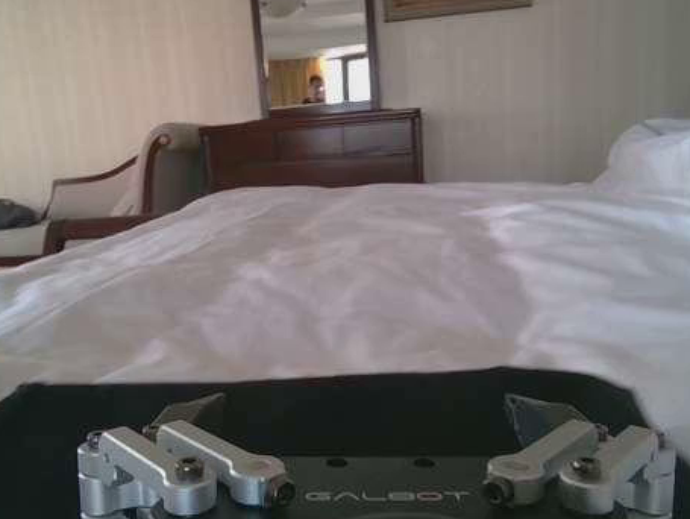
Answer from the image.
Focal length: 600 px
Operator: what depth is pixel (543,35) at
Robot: roughly 3.270 meters
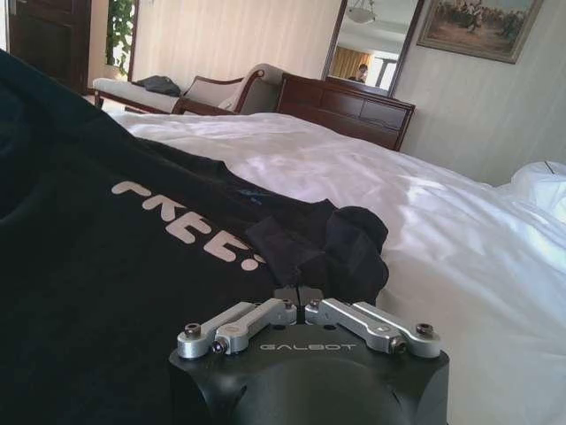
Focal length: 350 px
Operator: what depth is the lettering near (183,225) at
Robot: roughly 0.320 meters
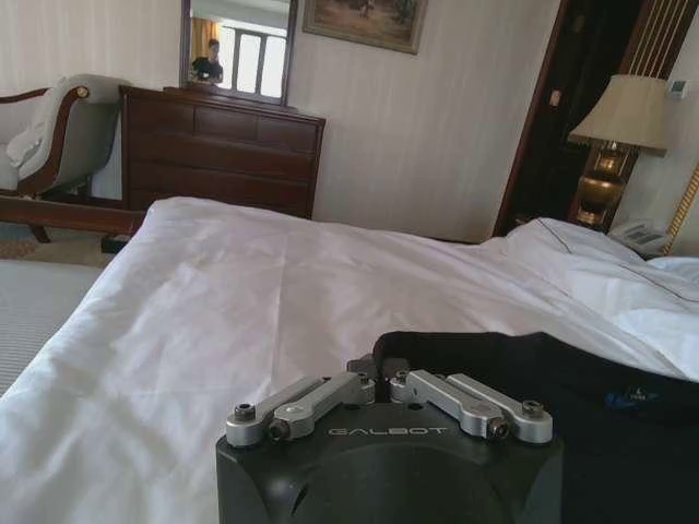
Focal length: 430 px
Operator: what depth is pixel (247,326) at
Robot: roughly 0.655 meters
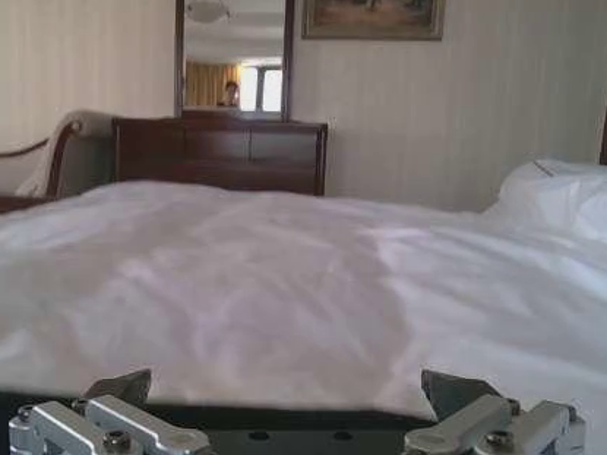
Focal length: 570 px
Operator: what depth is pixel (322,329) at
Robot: roughly 0.470 meters
